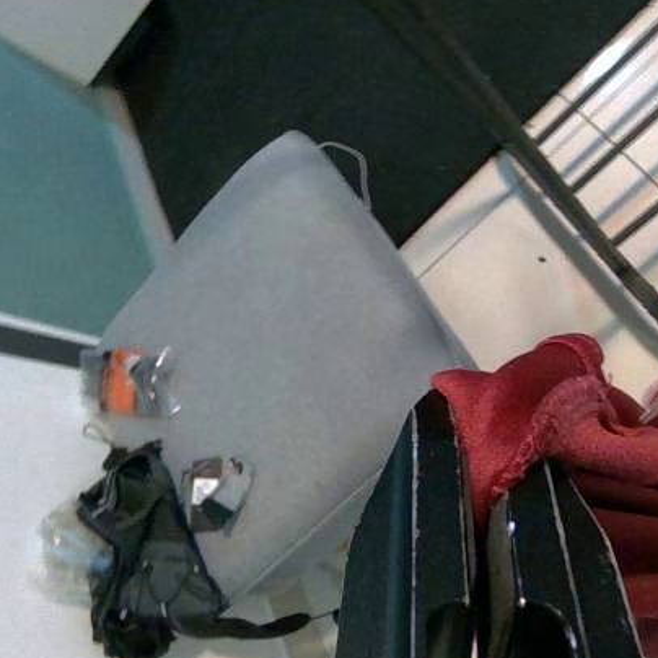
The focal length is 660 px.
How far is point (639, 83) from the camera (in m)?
1.122
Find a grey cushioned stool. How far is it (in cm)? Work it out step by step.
Location: (267, 368)
Endpoints: (163, 449), (406, 267)
Apparent size = √((406 - 163)² + (449 - 267)²) = 304 px
Real size ≈ 44.6 cm
Distance = focal length × real size / apparent size = 660 × 44.6 / 304 = 96.8 cm
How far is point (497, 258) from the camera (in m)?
1.191
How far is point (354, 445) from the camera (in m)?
0.799
